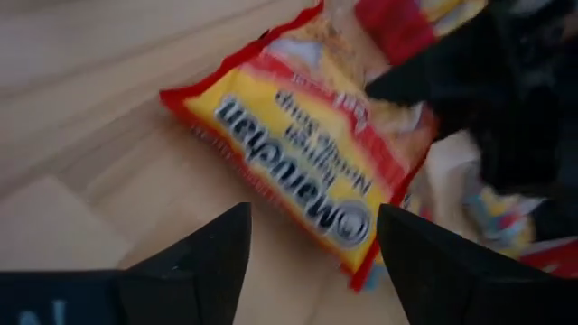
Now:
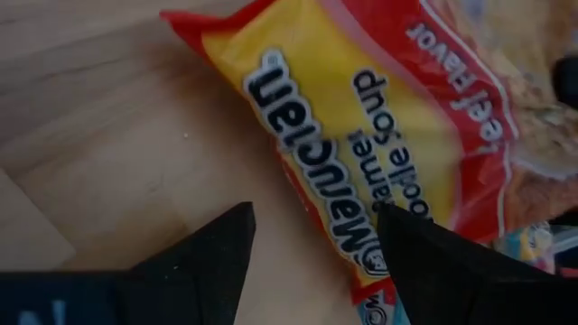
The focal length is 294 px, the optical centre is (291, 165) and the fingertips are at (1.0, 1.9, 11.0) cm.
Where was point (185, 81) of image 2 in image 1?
[173, 134]
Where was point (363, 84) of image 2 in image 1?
[280, 100]
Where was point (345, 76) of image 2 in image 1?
[269, 98]
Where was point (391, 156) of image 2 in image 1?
[318, 141]
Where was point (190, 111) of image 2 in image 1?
[180, 151]
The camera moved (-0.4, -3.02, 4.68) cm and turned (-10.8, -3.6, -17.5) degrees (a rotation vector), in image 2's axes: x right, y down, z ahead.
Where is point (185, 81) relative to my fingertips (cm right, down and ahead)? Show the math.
Same point in image 1: (173, 134)
Lens distortion: small
Corrected for the turn = (173, 134) rotated by (10.8, 3.6, 17.5) degrees = (212, 45)
Disparity in y = 45 − 81 = -36 px
Pixels from centre = 45 − 165 = -120 px
Depth = (focal length × move down − pixels from centre × move ahead) / disparity = (294 × (-3.02) − (-120) × 4.68) / (-36) = (-887.88 − (-561.6)) / (-36) = -326.28 / (-36) = 9.1 cm
Right of the camera = (x − centre x) × depth / focal length = (185 − 291) × 9.1 / 294 = -3.3 cm
Down from the camera = (y − centre y) × depth / focal length = (81 − 165) × 9.1 / 294 = -2.6 cm
From the fingertips = (right, down, depth) − fingertips = (-3.3, -2.6, 9.1) − (1.0, 1.9, 11.0) = (-4.3, -4.5, -1.9) cm
Is that point where the fingertips would close? no
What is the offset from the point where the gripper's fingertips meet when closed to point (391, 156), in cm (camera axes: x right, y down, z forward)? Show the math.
Same point in image 1: (318, 141)
Lens distortion: small
Corrected for the turn = (318, 141) rotated by (10.8, 3.6, 17.5) degrees = (353, 97)
Disparity in y = 97 − 156 = -59 px
Pixels from centre = 97 − 165 = -68 px
Depth = (focal length × move down − pixels from centre × move ahead) / disparity = (294 × (-3.02) − (-68) × 4.68) / (-59) = (-887.88 − (-318.24)) / (-59) = -569.64 / (-59) = 9.7 cm
Right of the camera = (x − centre x) × depth / focal length = (391 − 291) × 9.7 / 294 = 3.3 cm
Down from the camera = (y − centre y) × depth / focal length = (156 − 165) × 9.7 / 294 = -0.3 cm
From the fingertips = (right, down, depth) − fingertips = (3.3, -0.3, 9.7) − (1.0, 1.9, 11.0) = (2.3, -2.2, -1.3) cm
Is that point where the fingertips would close? no
